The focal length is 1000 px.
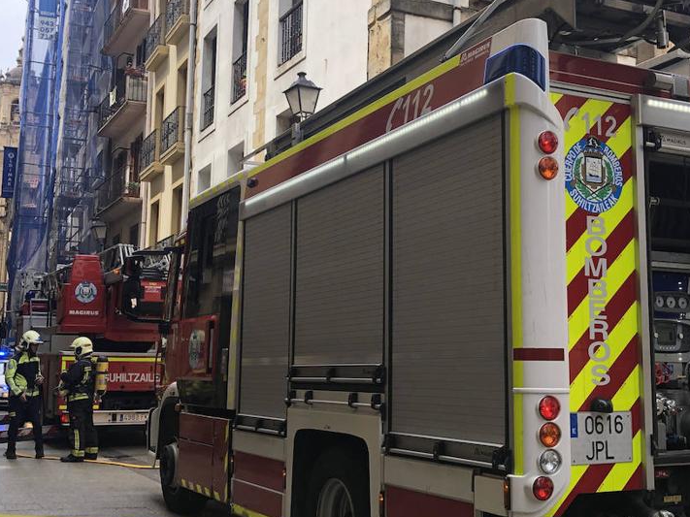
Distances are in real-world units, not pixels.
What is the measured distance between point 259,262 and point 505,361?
3086 millimetres

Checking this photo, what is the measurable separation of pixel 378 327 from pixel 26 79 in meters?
58.9

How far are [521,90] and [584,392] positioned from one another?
55.4 inches

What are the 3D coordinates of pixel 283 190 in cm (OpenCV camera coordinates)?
(-42, -46, 681)

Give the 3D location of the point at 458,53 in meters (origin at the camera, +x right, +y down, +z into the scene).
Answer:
(0.61, -1.09, 5.28)

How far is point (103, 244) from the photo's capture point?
110ft

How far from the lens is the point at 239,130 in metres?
20.3

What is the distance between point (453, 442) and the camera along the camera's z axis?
4.67m

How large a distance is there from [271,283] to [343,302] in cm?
118

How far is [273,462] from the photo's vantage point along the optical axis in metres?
6.59

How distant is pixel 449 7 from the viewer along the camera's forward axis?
45.5 feet

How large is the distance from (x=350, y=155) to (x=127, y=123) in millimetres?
27309

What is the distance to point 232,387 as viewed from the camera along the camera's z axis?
7438 millimetres

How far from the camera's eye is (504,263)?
14.5 ft

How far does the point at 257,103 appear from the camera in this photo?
18969mm

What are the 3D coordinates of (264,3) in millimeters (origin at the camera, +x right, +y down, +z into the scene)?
(-1548, -4908, 19073)

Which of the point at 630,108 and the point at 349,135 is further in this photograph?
the point at 349,135

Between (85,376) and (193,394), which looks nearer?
(193,394)

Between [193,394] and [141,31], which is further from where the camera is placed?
[141,31]

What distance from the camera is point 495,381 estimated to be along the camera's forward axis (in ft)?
14.5

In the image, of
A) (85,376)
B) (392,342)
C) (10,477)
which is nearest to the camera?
(392,342)

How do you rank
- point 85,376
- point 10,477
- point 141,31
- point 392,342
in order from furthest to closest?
point 141,31 > point 85,376 > point 10,477 > point 392,342

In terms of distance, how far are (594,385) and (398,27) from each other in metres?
9.73
